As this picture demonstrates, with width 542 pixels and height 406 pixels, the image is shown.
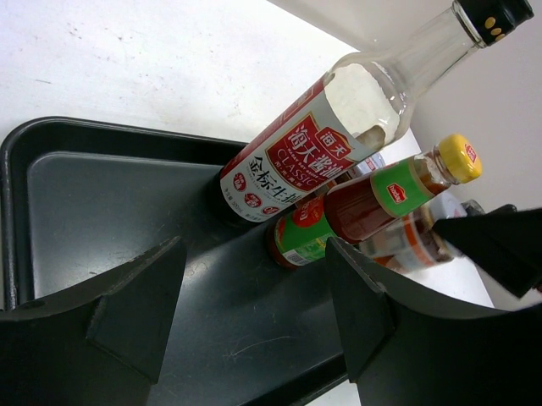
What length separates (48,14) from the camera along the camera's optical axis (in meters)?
0.285

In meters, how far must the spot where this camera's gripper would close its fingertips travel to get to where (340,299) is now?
0.047

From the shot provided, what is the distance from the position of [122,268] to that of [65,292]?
0.064 ft

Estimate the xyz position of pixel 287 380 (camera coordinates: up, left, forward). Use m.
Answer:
(-0.147, -0.019, 0.279)

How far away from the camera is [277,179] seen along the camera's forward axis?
256mm

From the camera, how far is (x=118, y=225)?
9.74 inches

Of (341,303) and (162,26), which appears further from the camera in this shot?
(162,26)

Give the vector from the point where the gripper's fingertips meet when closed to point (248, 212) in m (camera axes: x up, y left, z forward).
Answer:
(0.012, 0.009, 0.142)

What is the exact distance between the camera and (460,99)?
72.3 centimetres

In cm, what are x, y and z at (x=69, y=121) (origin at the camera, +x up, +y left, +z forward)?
(6.1, 13.8, 23.1)

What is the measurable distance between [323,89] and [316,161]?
4.8 centimetres

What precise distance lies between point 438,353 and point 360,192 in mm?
208

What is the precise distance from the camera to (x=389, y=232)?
316 millimetres

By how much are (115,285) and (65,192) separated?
7.07 inches

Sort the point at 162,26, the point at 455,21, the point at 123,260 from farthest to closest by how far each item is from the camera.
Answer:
the point at 162,26 > the point at 123,260 > the point at 455,21

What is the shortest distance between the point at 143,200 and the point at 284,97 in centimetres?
27.9

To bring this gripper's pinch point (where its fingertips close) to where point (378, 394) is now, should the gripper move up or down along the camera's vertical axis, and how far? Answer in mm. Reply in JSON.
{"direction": "down", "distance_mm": 30}

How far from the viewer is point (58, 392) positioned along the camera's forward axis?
6.6 cm

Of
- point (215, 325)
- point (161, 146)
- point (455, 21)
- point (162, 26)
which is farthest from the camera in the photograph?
point (162, 26)

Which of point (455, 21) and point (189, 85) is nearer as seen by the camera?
point (455, 21)

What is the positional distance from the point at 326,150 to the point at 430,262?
16.3 cm

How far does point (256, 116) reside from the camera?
40.8 centimetres

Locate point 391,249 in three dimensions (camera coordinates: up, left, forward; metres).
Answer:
(-0.039, -0.121, 0.314)

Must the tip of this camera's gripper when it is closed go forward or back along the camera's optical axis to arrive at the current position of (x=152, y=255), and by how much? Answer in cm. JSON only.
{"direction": "back", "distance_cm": 3.3}

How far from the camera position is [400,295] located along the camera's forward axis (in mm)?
80

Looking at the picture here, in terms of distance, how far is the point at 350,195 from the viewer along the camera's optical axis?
0.258 meters
